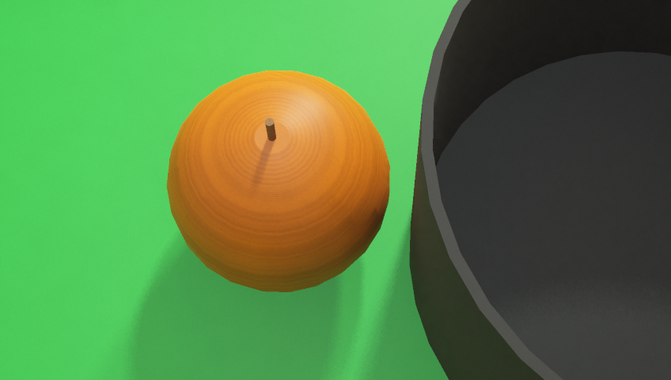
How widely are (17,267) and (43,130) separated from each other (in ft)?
0.174

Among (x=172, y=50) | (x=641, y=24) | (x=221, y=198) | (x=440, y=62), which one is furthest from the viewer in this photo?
(x=172, y=50)

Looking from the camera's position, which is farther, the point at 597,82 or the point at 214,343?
the point at 597,82

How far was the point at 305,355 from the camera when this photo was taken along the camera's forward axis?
12.81 inches

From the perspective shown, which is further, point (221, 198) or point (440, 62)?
point (221, 198)

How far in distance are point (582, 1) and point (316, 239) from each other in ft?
0.412

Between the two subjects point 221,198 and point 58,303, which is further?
point 58,303

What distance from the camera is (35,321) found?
0.331 meters

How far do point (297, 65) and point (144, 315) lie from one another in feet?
0.359

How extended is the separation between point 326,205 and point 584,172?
11.1 cm

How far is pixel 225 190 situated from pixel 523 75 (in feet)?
0.443

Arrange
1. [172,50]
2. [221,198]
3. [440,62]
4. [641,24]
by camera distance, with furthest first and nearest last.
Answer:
[172,50] → [641,24] → [221,198] → [440,62]

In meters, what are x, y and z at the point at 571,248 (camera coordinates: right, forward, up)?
(0.081, 0.334, -0.020)

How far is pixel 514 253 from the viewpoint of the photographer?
0.334 m

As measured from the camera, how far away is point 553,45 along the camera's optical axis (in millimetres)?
350

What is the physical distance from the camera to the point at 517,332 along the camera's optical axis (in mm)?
323

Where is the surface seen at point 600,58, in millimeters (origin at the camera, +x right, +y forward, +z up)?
(99, 362, 49)

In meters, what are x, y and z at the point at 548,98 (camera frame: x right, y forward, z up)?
(0.078, 0.356, 0.034)

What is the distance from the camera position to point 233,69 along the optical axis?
36.7 cm

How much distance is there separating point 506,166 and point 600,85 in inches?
1.94

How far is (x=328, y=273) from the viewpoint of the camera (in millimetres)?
300

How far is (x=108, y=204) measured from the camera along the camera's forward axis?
0.347 meters

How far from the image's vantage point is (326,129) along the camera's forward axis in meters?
0.287
